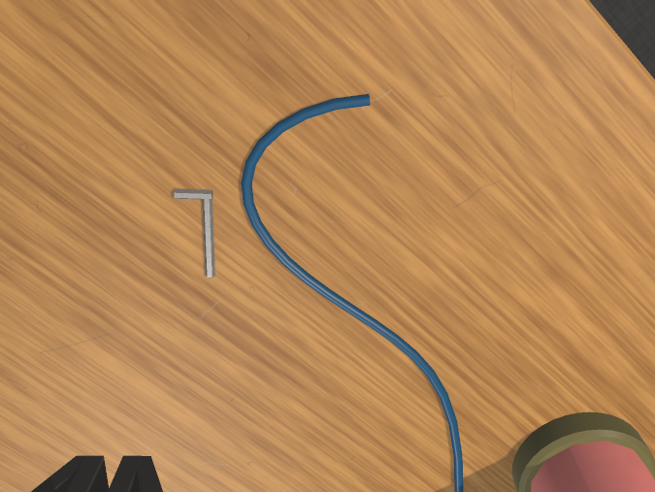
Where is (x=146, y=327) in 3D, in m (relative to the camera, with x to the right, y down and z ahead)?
(-0.111, 0.050, 0.396)

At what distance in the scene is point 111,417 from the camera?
16.73 inches

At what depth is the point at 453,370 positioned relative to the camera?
0.411m

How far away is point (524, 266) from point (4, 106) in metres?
0.300

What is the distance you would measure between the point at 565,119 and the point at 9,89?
0.291m

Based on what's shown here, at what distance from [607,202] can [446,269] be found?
3.78 inches

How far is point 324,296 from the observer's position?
38.2 cm

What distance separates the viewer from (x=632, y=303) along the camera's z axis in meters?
0.392

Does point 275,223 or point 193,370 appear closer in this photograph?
point 275,223

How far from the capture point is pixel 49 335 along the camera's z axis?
1.307ft

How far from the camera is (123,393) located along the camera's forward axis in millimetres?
417

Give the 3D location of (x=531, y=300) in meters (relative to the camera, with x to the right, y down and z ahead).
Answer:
(0.122, 0.033, 0.391)

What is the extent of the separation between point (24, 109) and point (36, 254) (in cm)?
8.5

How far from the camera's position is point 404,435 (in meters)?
0.433

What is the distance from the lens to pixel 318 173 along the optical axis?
35.6 cm

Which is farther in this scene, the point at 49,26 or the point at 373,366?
the point at 373,366

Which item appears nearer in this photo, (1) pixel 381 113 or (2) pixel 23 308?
(1) pixel 381 113
